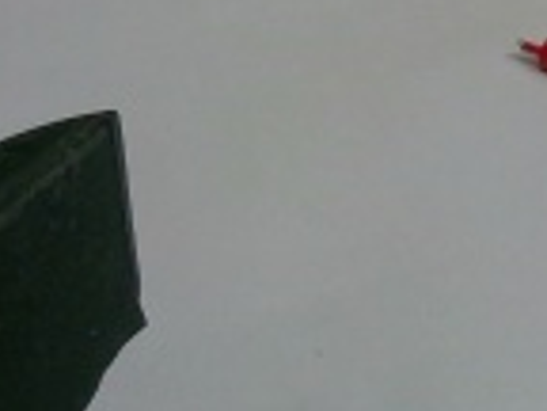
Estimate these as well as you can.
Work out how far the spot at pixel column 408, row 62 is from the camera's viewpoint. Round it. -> 31 cm from the camera.
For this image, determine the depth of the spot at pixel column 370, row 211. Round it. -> That's 25 cm.
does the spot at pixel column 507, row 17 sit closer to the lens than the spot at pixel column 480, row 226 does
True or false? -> false
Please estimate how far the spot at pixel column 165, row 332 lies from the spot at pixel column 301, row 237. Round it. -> It comes to 5 cm.
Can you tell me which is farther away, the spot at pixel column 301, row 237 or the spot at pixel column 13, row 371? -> I think the spot at pixel column 301, row 237.
